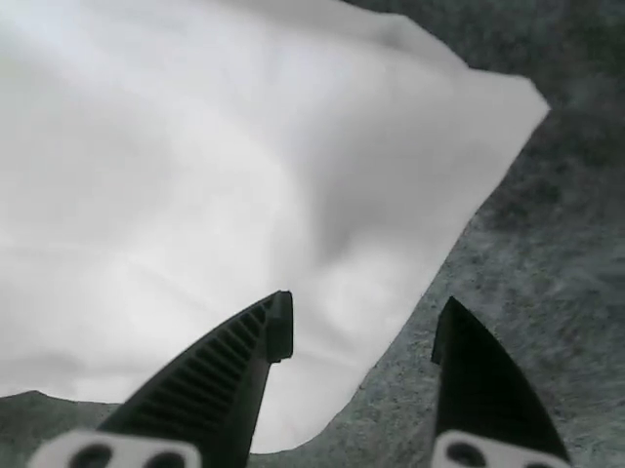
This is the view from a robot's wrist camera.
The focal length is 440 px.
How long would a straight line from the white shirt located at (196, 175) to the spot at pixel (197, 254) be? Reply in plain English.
The distance is about 31 millimetres.
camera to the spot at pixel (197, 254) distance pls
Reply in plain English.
About 154 millimetres.
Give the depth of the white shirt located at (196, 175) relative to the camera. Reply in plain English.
Roughly 137 millimetres from the viewpoint.
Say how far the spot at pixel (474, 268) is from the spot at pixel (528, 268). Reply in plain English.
Looks like 19 millimetres.
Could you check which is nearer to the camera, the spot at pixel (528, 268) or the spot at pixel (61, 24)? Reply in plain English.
Closer: the spot at pixel (61, 24)
